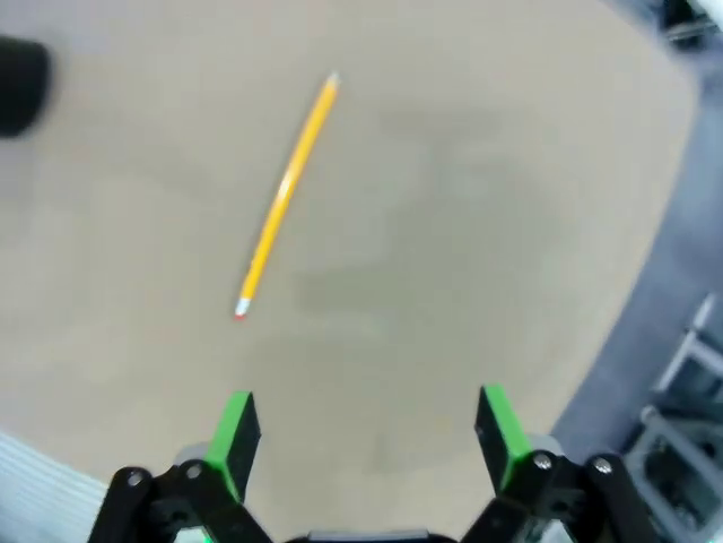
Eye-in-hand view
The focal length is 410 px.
What's the spatial distance between the spot at (345, 303) and the spot at (663, 431) (centimetres)? Answer in a sentence. It's about 203.2 centimeters.
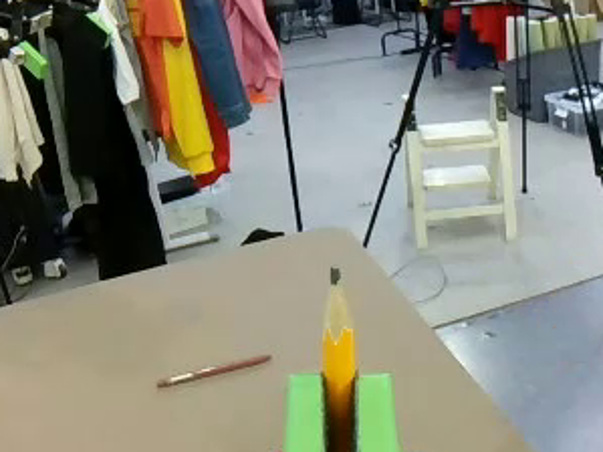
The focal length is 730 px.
What's the spatial distance between the spot at (593, 430) and the spot at (150, 17) (centimetres)? Answer in a sentence. It's about 168.4 centimeters.
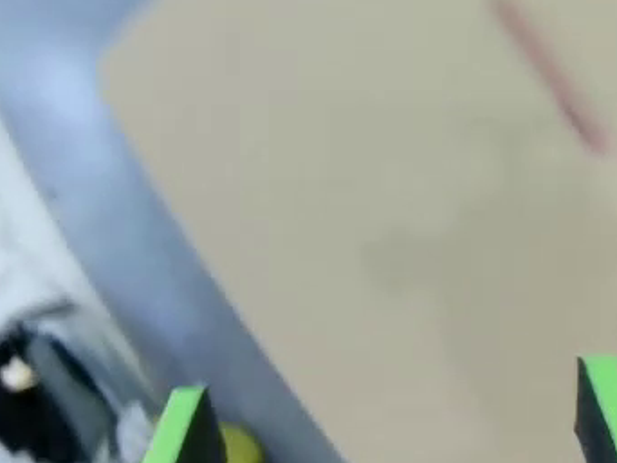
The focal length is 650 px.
What's the spatial distance between the spot at (390, 190) and the spot at (376, 375) (centimetres)? Answer in a sentence. It's about 14.8 centimeters.
